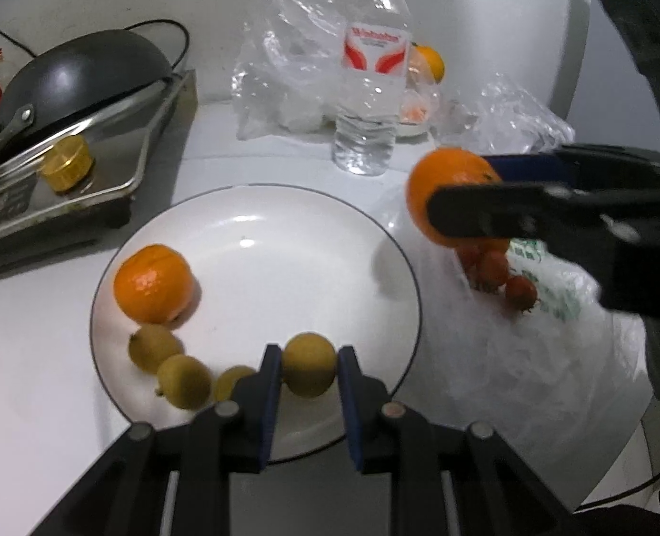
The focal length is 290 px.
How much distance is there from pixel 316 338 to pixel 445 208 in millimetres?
71

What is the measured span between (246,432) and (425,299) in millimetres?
144

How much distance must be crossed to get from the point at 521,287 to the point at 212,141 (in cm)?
37.3

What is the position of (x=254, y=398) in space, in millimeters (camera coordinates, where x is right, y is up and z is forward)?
(-23, -40, 81)

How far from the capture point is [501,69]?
0.53m

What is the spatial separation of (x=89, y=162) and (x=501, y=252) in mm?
300

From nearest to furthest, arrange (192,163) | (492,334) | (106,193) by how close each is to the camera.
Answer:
(106,193) < (492,334) < (192,163)

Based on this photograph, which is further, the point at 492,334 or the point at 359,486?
the point at 492,334

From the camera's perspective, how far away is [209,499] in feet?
0.14

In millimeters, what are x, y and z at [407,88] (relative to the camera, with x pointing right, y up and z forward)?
(111, 246, 338)

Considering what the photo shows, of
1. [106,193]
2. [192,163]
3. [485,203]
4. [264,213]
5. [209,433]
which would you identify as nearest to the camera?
[209,433]

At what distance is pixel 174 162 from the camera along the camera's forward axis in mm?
288

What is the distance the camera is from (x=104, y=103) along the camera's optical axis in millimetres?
205

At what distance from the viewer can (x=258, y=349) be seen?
14.3cm

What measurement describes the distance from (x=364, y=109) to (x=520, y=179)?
176 millimetres

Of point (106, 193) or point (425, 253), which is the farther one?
point (425, 253)

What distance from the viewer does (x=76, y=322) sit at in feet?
0.46

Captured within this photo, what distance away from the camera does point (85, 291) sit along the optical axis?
0.16 m

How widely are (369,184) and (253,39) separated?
23.0cm

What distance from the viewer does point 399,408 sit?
0.08 meters

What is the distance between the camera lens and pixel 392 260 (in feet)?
0.55

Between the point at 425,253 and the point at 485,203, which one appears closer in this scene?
the point at 485,203

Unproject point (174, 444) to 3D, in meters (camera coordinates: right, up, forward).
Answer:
(-0.041, -0.047, 0.059)
